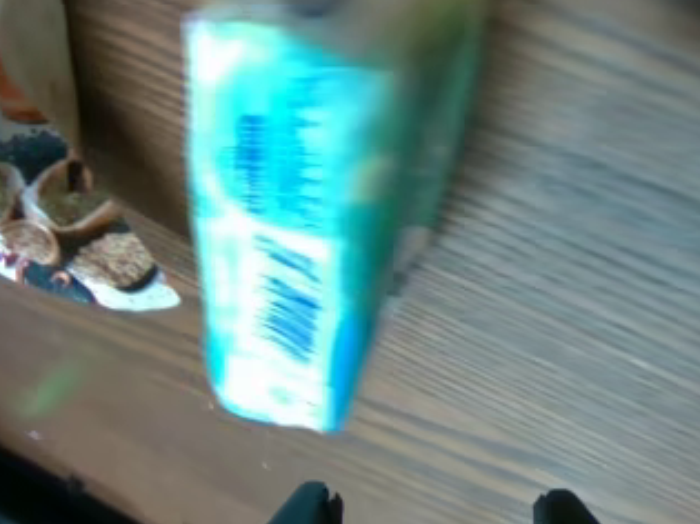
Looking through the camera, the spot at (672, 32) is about 10.5 centimeters away.
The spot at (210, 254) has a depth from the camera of 11.5 centimeters.
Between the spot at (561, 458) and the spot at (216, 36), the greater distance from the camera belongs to the spot at (561, 458).
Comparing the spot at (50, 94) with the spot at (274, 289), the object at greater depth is the spot at (50, 94).
